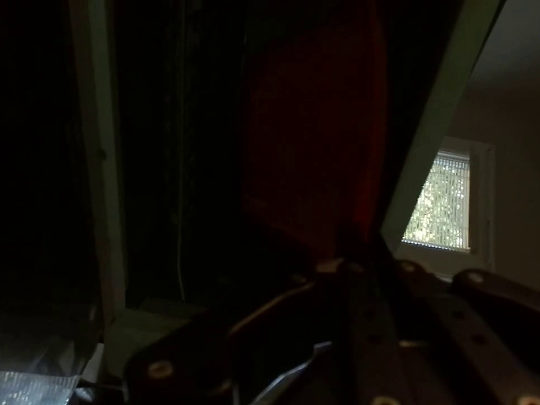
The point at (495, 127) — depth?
2.29 m
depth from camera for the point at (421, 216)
2.36 m
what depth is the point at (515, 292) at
0.11 m
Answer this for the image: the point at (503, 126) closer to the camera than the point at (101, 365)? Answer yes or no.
No
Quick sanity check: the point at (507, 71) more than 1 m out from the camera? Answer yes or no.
Yes
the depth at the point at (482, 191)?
2.23 m
